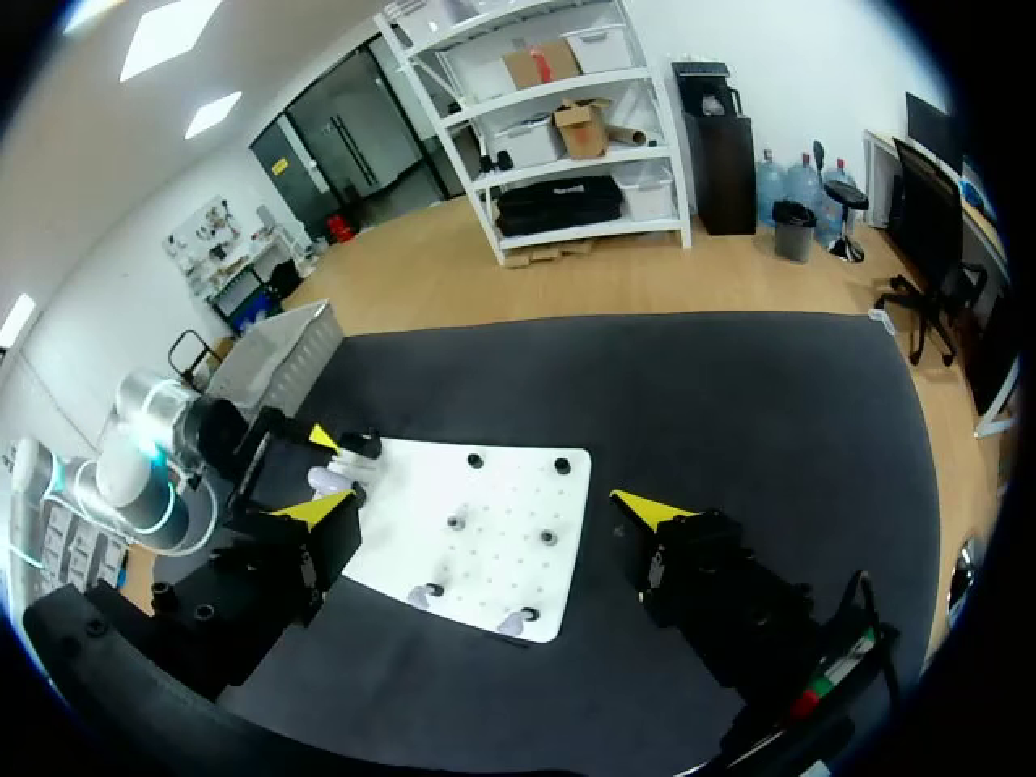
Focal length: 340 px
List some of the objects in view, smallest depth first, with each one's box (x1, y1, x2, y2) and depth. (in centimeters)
white pegboard: [329, 439, 591, 643]; 25.8 cm
white plastic basket: [207, 301, 343, 418]; 43.6 cm
black cabinet: [685, 113, 756, 235]; 114.8 cm
cardboard box: [554, 99, 610, 159]; 120.5 cm
white plastic bin: [494, 113, 565, 168]; 138.1 cm
white plastic bin: [612, 163, 677, 222]; 143.6 cm
black bag: [497, 176, 622, 236]; 180.1 cm
black bag: [267, 261, 301, 301]; 366.1 cm

